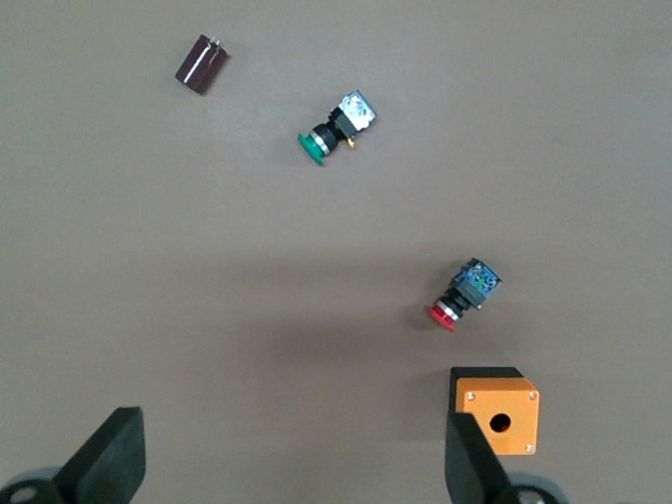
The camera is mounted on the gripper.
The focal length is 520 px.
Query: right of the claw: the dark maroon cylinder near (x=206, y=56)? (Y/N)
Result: N
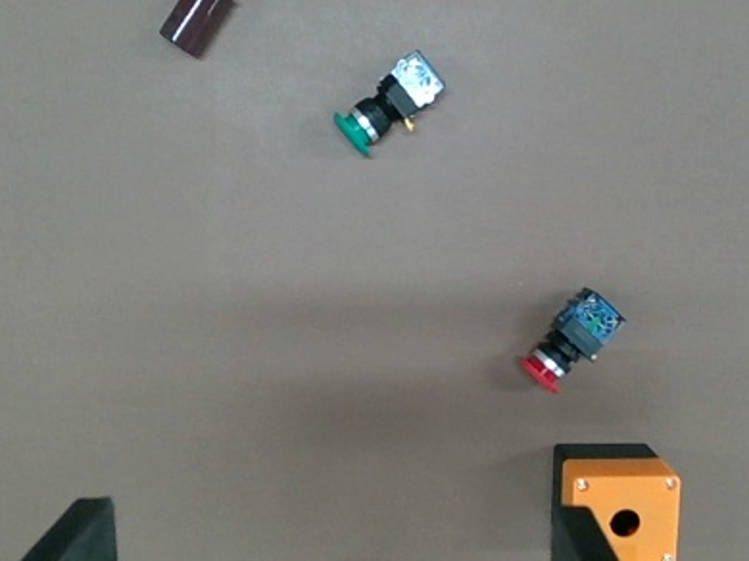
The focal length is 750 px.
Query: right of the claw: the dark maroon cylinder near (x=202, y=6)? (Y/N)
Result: N
